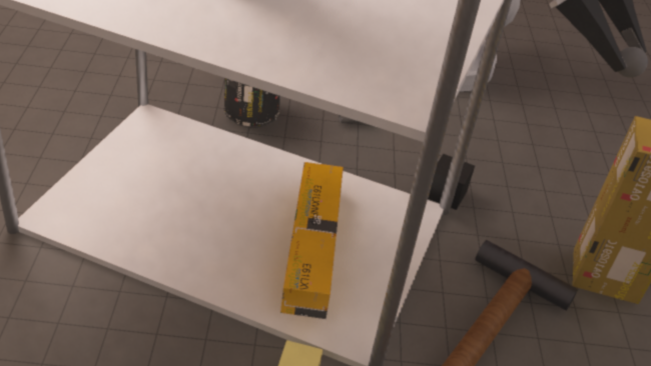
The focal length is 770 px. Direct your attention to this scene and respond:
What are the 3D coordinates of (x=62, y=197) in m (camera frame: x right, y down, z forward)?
(-0.297, 0.016, 0.868)

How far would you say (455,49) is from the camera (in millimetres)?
503

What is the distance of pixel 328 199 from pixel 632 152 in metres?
0.316

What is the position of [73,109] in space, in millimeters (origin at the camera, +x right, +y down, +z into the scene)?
(-330, -96, 1007)

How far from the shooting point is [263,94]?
98.5 centimetres

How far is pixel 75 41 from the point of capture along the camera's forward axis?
3.707ft

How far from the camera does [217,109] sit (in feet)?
3.419

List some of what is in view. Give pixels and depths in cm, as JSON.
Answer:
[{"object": "ball", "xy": [633, 62], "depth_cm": 82.5}, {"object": "box", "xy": [312, 242], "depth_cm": 80.4}]

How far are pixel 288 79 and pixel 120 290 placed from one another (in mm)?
329

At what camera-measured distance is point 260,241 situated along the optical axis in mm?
852

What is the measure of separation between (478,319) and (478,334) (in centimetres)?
2.4

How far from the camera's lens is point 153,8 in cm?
64.9

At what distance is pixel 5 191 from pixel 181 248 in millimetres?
189

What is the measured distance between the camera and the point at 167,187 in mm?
901

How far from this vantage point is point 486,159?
102.4 cm
